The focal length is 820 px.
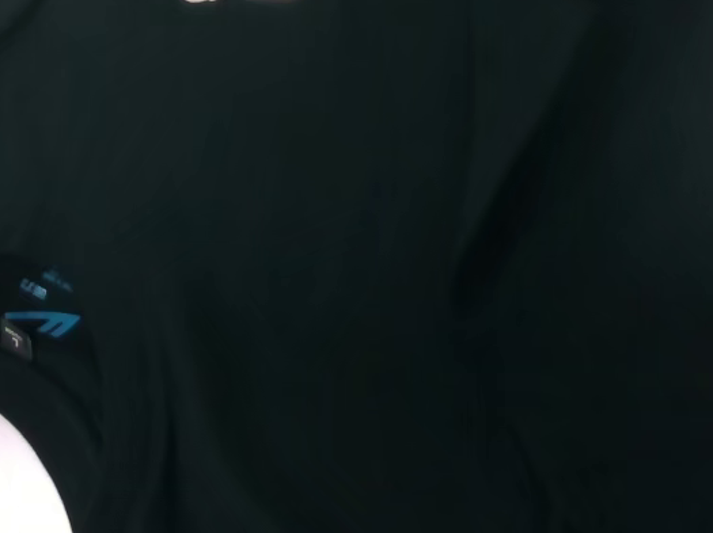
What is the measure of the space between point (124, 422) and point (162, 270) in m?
0.06

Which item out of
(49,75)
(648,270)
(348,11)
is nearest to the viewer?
(648,270)

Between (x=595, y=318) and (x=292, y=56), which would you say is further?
(x=292, y=56)

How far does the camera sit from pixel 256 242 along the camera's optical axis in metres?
0.28

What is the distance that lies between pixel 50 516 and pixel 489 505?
0.18 m

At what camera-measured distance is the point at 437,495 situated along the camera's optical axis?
0.23 metres

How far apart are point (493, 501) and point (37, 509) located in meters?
0.19

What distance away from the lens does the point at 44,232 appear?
0.34m

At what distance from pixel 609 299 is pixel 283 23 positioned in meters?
0.16

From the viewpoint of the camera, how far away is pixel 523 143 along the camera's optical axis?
0.23 meters

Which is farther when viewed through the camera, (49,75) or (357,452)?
(49,75)

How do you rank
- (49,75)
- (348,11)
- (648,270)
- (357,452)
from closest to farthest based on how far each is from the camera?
(648,270) < (357,452) < (348,11) < (49,75)

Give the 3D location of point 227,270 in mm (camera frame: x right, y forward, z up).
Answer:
(-45, 285, -1)

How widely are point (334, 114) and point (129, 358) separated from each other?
0.380 ft

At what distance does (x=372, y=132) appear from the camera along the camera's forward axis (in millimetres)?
262

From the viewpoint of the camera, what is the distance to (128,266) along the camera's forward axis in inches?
12.29

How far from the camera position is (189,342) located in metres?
0.29

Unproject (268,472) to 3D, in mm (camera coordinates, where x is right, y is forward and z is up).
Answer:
(-28, 259, -65)

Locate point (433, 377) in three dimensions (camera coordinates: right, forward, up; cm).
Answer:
(2.2, 23.4, -3.2)

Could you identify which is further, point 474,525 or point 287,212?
point 287,212

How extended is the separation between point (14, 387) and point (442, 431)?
0.19 meters

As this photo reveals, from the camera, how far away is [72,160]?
344mm

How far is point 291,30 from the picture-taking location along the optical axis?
0.29 m
